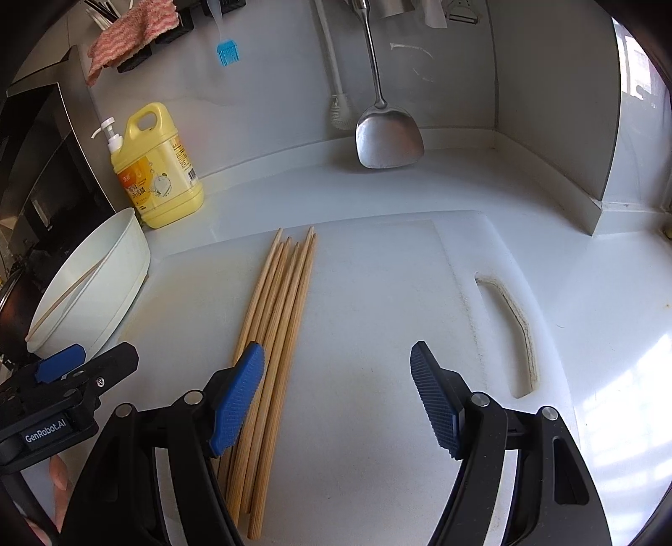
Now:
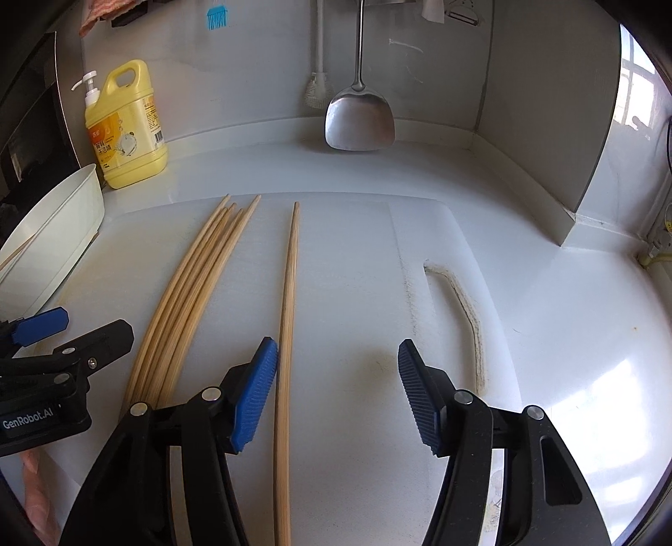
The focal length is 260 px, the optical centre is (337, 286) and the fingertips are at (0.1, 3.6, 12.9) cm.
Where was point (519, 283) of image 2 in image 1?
[557, 280]
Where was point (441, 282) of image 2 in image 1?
[492, 291]
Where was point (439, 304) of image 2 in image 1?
[492, 312]
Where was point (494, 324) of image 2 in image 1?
[540, 322]
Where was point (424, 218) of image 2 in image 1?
[468, 230]
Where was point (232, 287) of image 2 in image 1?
[307, 319]
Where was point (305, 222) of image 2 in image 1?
[356, 248]
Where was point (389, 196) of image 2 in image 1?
[432, 213]
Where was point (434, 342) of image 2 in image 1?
[491, 347]
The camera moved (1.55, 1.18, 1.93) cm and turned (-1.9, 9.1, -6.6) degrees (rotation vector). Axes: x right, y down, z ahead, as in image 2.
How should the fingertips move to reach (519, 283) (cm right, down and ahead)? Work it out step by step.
Match in image 1: (557, 280)
Lens distortion: too large to triangulate
Depth: about 17.6 cm
Right of the camera: about 15.0 cm
Down from the camera: about -0.2 cm
From the fingertips = (right, down, depth) - fingertips = (15.0, -0.2, 17.6) - (0.1, 3.6, 12.9) = (14.9, -3.8, 4.7) cm
Between the fingers? no
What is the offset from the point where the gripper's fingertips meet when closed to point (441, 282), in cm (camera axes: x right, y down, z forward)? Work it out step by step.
Match in image 1: (492, 291)
Lens distortion: too large to triangulate
Depth: about 16.3 cm
Right of the camera: about 6.9 cm
Down from the camera: about -0.3 cm
From the fingertips = (right, down, depth) - fingertips = (6.9, -0.3, 16.3) - (0.1, 3.6, 12.9) = (6.8, -3.9, 3.4) cm
Between the fingers? no
